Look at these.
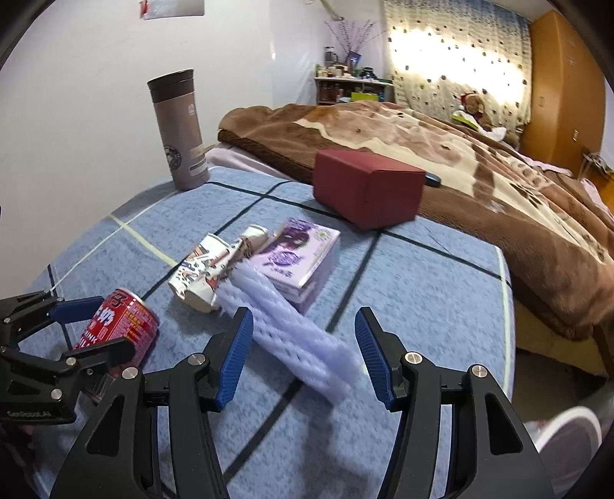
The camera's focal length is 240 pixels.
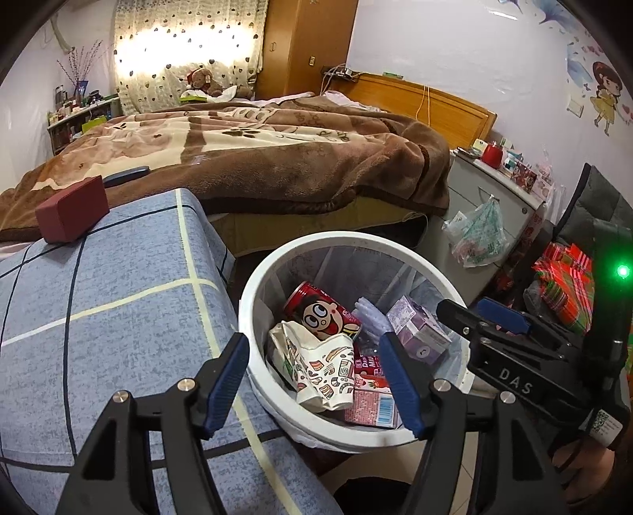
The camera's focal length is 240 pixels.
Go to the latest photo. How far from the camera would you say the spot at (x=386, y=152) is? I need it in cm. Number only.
68.1
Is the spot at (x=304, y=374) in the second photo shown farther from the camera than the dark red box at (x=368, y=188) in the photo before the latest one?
Nope
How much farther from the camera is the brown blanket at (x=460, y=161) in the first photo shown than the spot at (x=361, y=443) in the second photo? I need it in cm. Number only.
45.6
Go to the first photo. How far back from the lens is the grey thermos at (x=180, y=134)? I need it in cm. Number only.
28.8
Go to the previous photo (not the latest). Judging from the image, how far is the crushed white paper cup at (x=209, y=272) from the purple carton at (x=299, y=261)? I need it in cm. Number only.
6.7
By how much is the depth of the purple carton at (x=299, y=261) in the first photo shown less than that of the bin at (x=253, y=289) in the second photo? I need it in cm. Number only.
4.3
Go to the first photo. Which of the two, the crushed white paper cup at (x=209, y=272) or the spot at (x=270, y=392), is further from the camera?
crushed white paper cup at (x=209, y=272)
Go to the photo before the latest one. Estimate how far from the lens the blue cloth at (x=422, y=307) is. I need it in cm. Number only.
17.9
